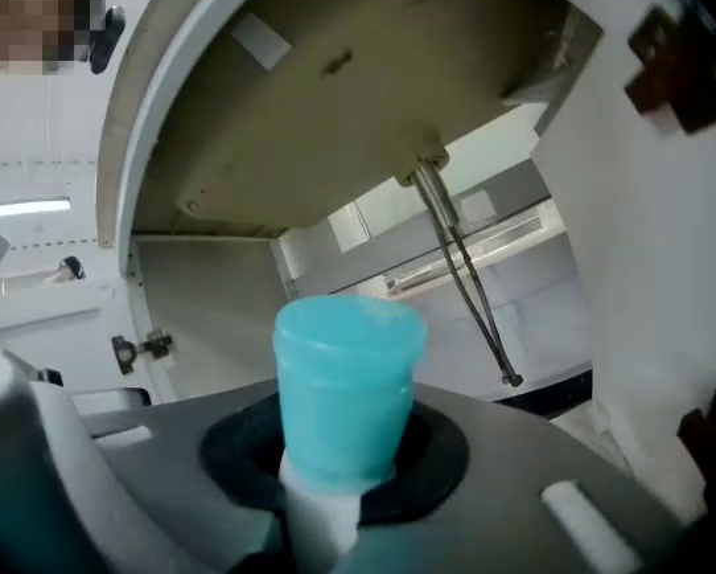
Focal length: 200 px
Find any hoses and give the pixel. If something is missing from the image, reply "none". (456,273)
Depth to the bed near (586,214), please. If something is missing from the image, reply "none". none
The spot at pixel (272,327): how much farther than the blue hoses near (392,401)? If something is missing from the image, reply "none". none
Find the turquoise cap and give the pixel. If something is missing from the image, reply "none". (346,386)
